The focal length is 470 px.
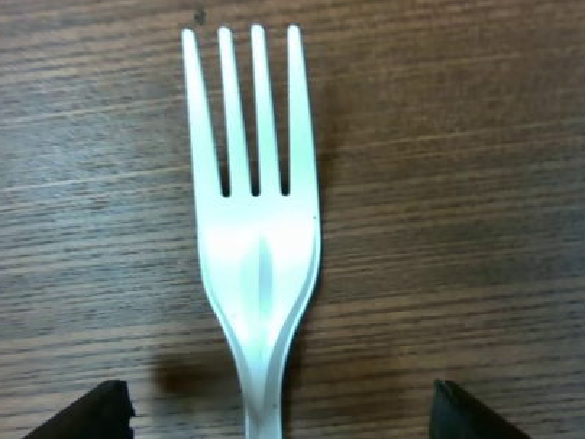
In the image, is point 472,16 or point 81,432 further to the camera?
point 472,16

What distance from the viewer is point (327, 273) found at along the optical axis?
10.7cm

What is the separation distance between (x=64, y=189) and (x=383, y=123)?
7.4cm

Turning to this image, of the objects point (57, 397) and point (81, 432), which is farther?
point (57, 397)

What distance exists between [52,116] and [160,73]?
0.088 ft

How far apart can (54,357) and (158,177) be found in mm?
50

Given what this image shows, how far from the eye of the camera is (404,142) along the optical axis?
0.11 meters

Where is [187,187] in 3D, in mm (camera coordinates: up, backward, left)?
(7, -107, 24)

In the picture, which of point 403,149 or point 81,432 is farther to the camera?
point 403,149

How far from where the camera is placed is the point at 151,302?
108 mm

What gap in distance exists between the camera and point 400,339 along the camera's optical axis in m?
0.11

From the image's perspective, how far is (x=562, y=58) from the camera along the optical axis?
0.344 feet

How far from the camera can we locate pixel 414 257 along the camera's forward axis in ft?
0.35

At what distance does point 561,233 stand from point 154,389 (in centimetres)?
10.0

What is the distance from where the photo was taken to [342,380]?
10.7 cm

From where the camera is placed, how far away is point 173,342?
0.11m

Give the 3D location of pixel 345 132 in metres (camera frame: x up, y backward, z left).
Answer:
(0.019, -0.106, -0.012)

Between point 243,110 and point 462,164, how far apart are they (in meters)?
0.05

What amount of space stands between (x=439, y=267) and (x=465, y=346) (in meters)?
0.02

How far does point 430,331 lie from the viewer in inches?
4.21

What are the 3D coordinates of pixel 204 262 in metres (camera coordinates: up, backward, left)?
(-0.010, -0.105, 0.020)
